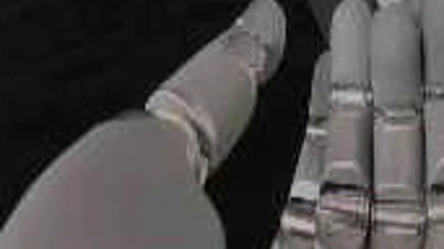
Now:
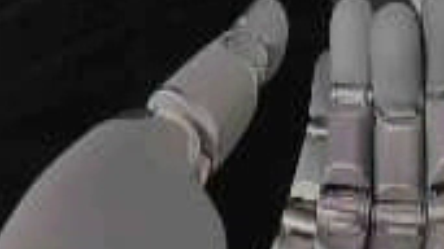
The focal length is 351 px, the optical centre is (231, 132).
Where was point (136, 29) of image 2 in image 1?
[129, 42]
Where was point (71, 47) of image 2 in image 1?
[64, 54]
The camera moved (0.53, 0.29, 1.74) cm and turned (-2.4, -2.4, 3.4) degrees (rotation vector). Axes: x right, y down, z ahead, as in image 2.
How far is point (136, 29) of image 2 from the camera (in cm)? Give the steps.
Match in image 1: (129, 42)
Lens distortion: too large to triangulate
Estimated depth ≈ 100.5 cm
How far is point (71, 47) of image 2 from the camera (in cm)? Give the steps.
Match in image 1: (64, 54)
Lens distortion: too large to triangulate
Estimated depth ≈ 102.6 cm
